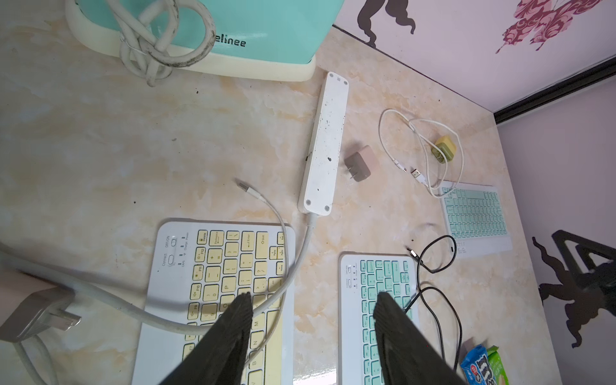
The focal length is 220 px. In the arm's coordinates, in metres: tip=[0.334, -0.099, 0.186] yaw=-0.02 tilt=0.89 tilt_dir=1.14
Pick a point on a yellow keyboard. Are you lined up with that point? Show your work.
Yellow keyboard: pixel (226, 263)
Spot straight below the gripper: (242, 280)
Offset right in the picture ≈ -0.019 m
Offset up in the picture ≈ 0.017 m
Picture right, in the arm's axes = (cos(yaw), sin(yaw)) = (cos(-0.02), sin(-0.02)) = (1.000, -0.020)
Picture up, in the arm's axes = (-sin(yaw), cos(yaw)) = (0.020, 1.000)
Move = offset right × picture right + offset up × picture up = -0.019 × (1.000, -0.020) + 0.017 × (0.020, 1.000) = (-0.019, 0.017) m
Goal = tip + move = (0.334, -0.099) + (-0.019, 0.017) = (0.315, -0.082) m
Length of the move = √((-0.019)² + 0.017²) = 0.025 m
Lined up (within 0.02 m)? 0.025 ≥ 0.02, so no
